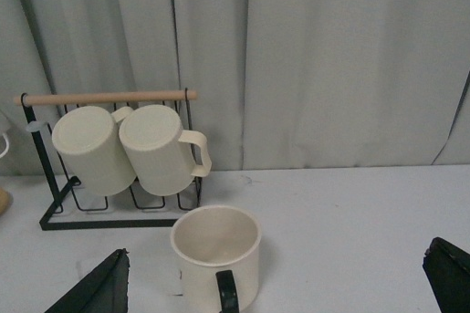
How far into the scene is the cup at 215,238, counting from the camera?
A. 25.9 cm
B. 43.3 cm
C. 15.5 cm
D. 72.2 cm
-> B
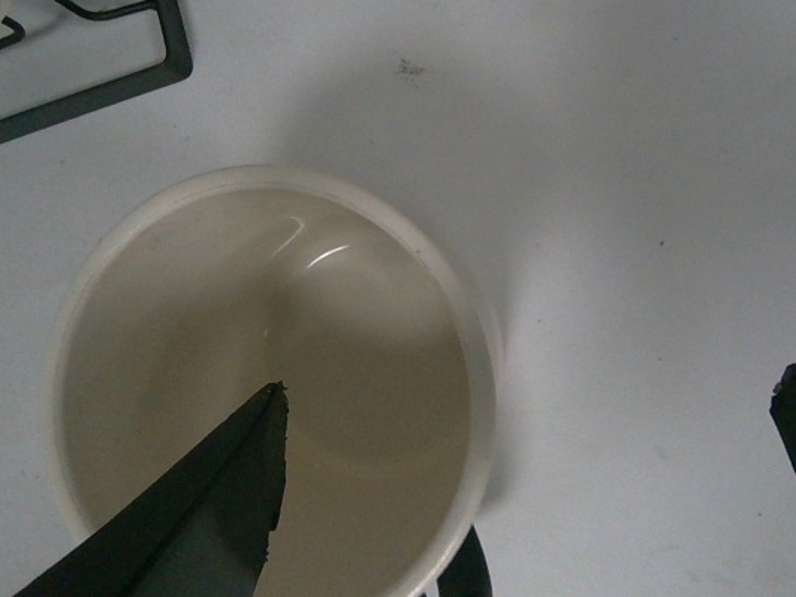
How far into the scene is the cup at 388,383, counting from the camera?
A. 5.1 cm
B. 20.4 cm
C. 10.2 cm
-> B
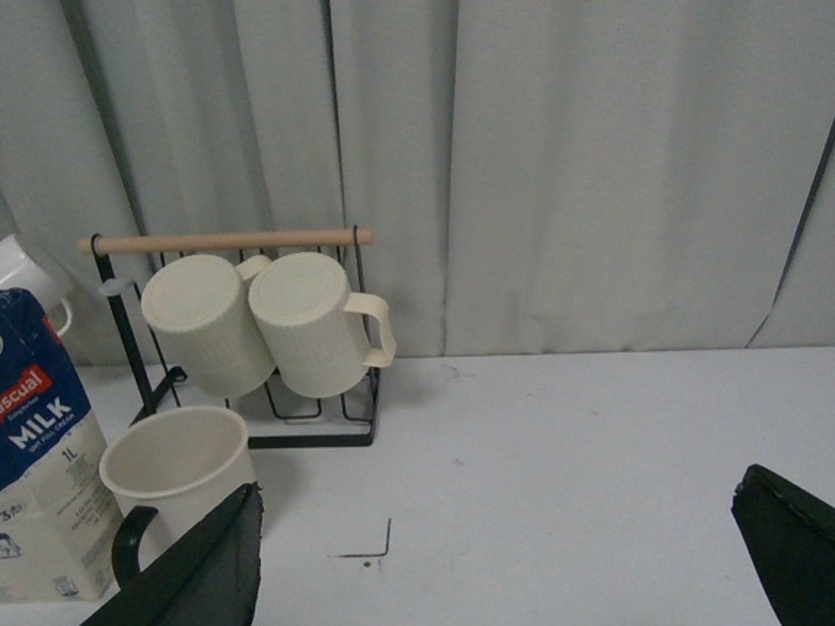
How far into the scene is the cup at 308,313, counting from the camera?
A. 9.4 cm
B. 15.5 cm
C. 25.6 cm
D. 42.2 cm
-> D
